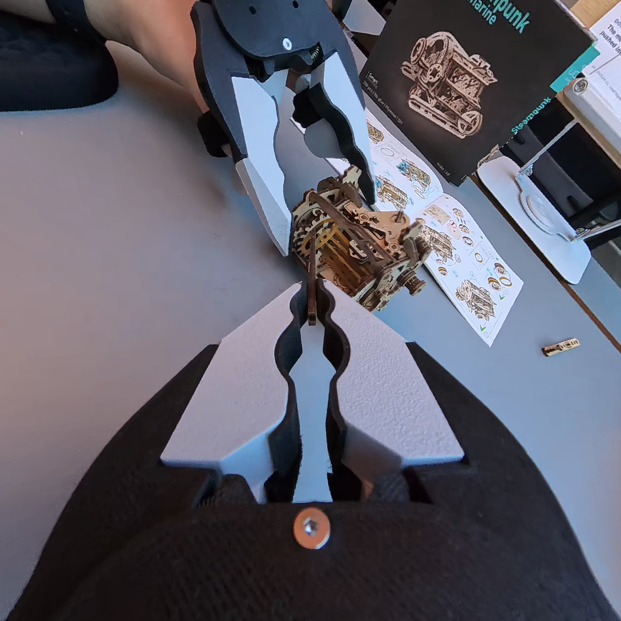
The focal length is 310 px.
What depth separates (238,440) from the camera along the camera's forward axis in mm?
68

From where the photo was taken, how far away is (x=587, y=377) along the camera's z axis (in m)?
0.353

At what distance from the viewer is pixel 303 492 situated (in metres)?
0.174

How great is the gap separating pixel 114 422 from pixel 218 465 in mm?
119

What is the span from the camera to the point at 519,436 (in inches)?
10.45

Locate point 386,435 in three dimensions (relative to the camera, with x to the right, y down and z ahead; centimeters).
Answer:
(1.7, 2.8, 6.8)

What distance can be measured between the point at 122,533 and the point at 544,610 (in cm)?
6.5

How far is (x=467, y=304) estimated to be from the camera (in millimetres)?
314

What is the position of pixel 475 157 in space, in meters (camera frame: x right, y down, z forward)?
(0.203, -0.187, 0.379)

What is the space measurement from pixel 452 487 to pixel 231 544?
4.1 centimetres

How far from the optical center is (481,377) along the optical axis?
27.7 centimetres

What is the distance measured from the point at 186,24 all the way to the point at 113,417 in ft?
0.762

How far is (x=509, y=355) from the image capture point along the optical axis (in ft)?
1.015

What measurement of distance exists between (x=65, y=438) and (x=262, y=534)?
0.459 ft

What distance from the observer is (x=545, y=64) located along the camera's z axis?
300mm

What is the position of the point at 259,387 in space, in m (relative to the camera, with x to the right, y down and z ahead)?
(-0.013, 0.020, 0.081)

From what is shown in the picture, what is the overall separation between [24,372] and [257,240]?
0.499 ft

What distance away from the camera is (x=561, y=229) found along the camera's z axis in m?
0.498
